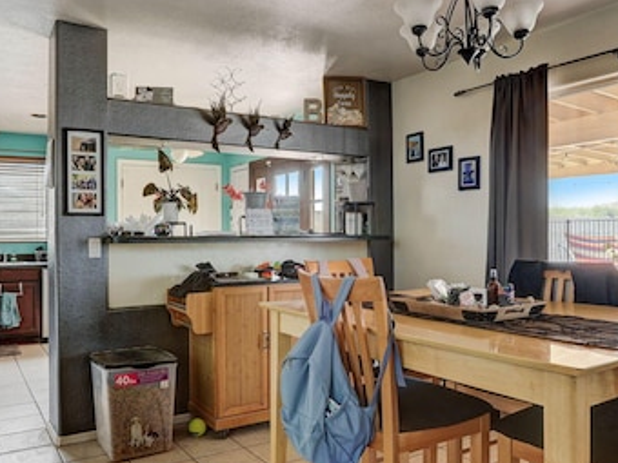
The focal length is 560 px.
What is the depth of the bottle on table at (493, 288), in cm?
216.6
